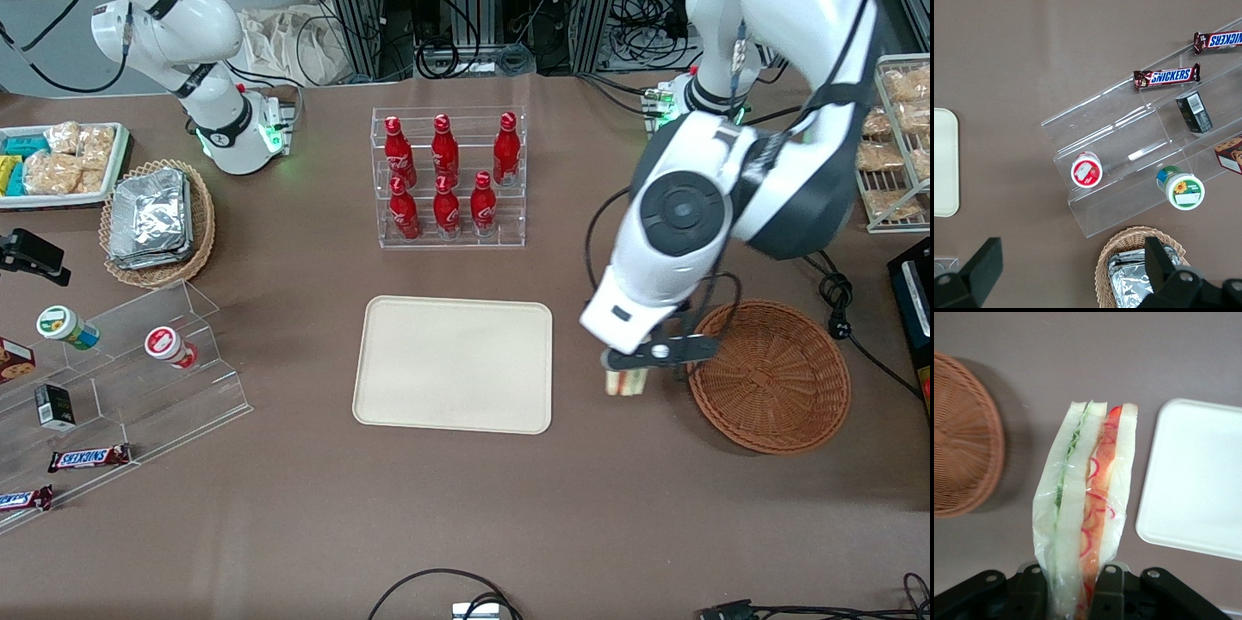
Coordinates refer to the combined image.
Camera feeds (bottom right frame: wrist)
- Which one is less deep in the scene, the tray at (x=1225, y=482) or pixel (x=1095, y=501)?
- Pixel (x=1095, y=501) sits closer.
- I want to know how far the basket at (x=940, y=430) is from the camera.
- It's about 469 mm away.
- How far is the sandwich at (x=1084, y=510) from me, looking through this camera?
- Roughly 115 mm from the viewpoint.
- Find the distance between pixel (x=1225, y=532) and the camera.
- 450 mm or so.
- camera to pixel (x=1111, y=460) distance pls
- 128 mm.
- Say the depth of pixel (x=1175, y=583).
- 103 mm or so.
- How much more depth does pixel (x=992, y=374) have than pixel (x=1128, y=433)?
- Roughly 304 mm farther from the camera.
